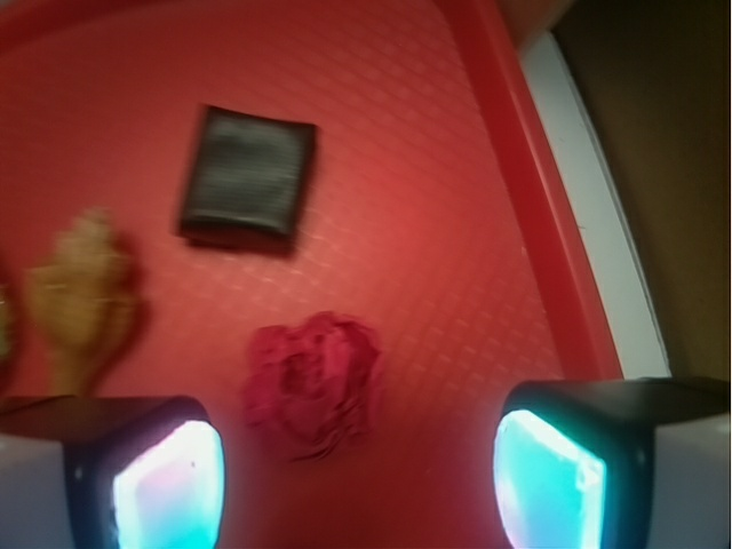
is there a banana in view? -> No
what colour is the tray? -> Red
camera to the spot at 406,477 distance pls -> The estimated depth of the spot at 406,477 from the camera is 14.5 centimeters.
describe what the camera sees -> A red textured tray holding a dark rectangular block, a crumpled reddish-pink wad and a tan knobbly object, with two glowing gripper fingers at the bottom.
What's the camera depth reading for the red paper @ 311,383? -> The z-distance from the camera to the red paper @ 311,383 is 10.9 centimeters.
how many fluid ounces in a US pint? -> 16 fl oz
